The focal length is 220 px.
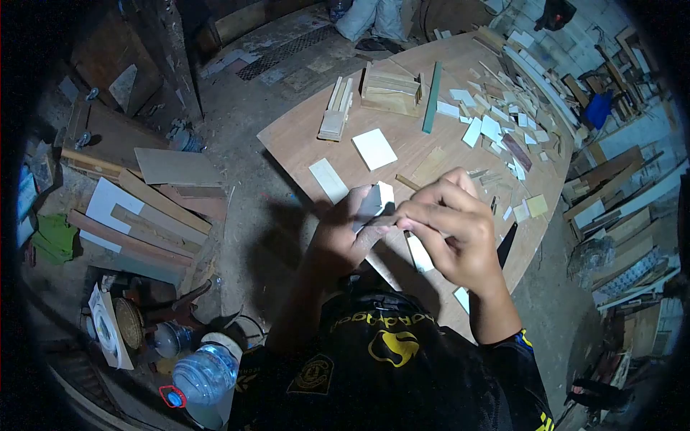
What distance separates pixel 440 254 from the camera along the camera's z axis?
0.642 ft

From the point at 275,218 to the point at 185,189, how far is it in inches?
26.76

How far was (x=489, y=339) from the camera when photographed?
0.866 feet

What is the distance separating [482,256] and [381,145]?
2.262ft

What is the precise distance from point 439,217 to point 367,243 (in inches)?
3.75

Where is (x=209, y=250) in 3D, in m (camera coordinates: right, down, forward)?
(-1.092, 0.202, 1.362)

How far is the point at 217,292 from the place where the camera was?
52.27 inches

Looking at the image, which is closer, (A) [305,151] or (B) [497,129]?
(A) [305,151]

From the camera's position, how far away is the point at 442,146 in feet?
2.738

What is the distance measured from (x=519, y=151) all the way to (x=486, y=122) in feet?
0.767

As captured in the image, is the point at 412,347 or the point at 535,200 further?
the point at 535,200

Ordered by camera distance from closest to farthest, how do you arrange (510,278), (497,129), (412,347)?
(412,347) → (510,278) → (497,129)

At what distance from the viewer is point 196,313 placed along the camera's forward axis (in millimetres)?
1201

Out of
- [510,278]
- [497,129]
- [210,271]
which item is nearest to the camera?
[510,278]

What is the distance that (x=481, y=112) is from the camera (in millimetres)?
890

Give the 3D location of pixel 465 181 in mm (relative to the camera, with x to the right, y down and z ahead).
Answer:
(110, -42, 203)

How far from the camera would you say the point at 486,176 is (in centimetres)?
83.6

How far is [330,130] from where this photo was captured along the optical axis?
74.3cm

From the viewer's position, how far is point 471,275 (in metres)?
0.186

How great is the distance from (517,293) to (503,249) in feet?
3.919

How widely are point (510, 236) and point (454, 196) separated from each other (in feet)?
2.769

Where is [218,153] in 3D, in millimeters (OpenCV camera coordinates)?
(-1156, -584, 1513)
